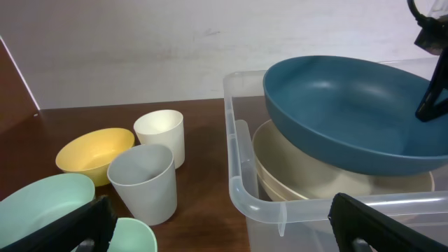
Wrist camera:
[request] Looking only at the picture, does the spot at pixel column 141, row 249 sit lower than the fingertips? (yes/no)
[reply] yes
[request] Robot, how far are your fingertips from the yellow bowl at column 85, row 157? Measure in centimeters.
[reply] 39.0 centimetres
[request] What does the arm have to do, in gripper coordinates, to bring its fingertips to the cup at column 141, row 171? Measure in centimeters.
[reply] left: 11.0 centimetres, down: 11.3 centimetres, forward: 17.1 centimetres
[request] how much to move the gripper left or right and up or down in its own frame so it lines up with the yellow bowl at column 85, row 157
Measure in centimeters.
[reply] left: 24.7 centimetres, down: 15.2 centimetres
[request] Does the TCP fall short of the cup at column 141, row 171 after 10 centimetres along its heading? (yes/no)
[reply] yes
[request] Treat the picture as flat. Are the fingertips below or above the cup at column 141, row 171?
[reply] below
